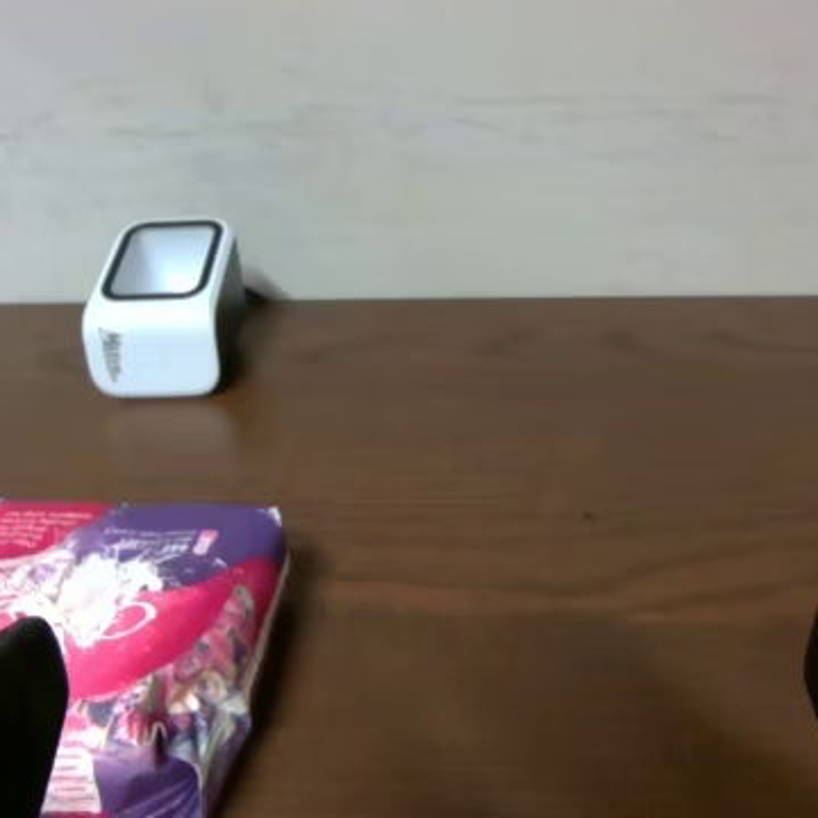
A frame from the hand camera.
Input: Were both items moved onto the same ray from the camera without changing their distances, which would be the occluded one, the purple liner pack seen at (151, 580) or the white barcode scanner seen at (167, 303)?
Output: the white barcode scanner
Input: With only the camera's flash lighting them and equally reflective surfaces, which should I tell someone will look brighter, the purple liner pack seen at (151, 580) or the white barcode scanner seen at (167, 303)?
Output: the purple liner pack
